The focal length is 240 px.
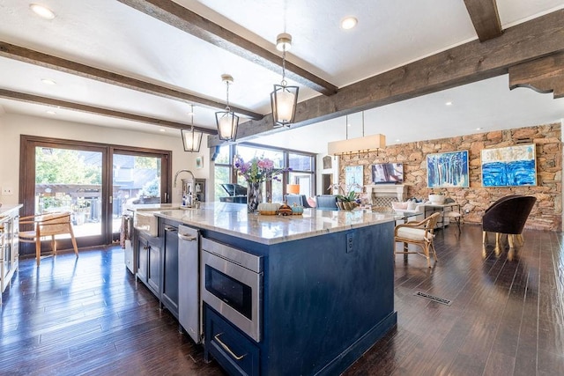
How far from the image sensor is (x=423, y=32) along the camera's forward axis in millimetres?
2221

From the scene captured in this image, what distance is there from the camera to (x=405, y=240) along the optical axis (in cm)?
367

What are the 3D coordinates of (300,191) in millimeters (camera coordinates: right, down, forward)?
(863, 161, 11094)

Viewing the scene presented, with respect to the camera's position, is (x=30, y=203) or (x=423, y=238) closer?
(x=423, y=238)

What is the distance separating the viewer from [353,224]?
1.66 m

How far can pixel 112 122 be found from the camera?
4.91 meters

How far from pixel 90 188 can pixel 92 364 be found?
444 cm

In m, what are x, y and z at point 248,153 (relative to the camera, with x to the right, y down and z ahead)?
(-1.17, -1.22, 8.61)

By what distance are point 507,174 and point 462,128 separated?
1.85m

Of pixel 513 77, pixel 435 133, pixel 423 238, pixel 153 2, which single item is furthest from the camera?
pixel 435 133

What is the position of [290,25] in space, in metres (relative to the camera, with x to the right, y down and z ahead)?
(0.07, -1.43, 2.14)

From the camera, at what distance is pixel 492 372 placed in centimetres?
155

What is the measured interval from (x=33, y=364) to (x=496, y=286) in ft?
14.2

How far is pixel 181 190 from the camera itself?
617 cm

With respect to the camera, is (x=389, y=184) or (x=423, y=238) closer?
(x=423, y=238)

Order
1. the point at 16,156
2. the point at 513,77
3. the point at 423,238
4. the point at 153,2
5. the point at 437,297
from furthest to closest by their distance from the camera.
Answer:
the point at 16,156
the point at 423,238
the point at 437,297
the point at 513,77
the point at 153,2

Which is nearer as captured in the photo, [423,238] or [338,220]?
[338,220]

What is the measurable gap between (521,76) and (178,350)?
3.59m

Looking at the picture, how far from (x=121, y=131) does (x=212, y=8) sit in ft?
14.8

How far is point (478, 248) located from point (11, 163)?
338 inches

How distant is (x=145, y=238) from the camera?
2.67m

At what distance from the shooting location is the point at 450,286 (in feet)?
9.43

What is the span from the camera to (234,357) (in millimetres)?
1410
